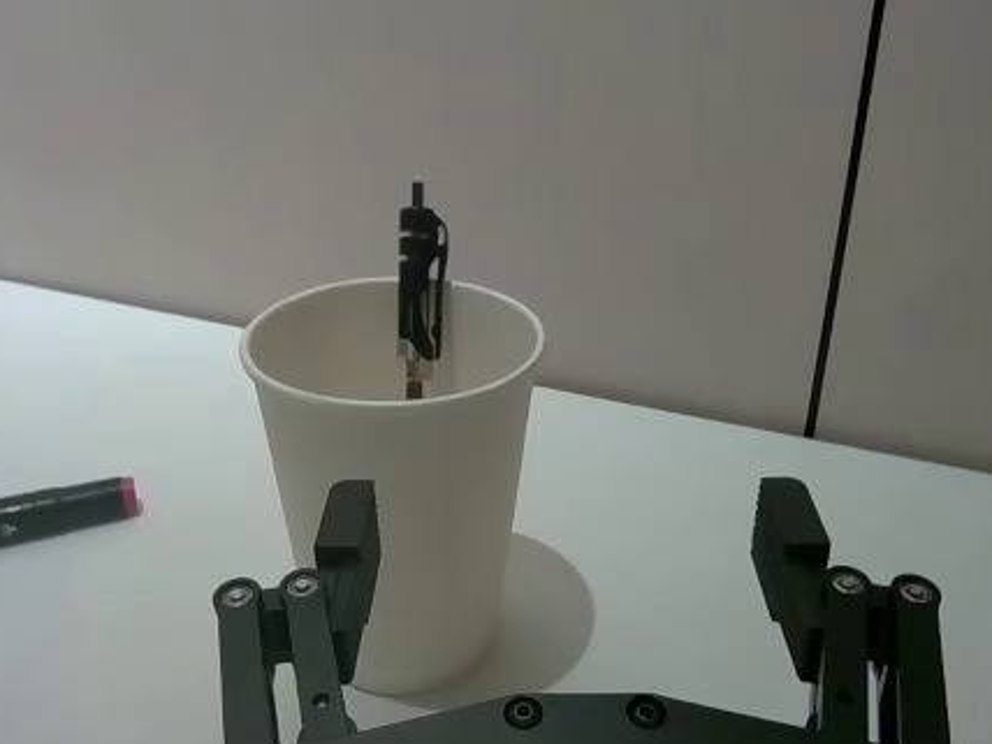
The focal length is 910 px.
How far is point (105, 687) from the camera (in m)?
0.29
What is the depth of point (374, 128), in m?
0.46
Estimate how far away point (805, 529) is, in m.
0.16
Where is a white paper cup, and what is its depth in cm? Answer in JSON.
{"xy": [441, 453], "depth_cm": 24.2}
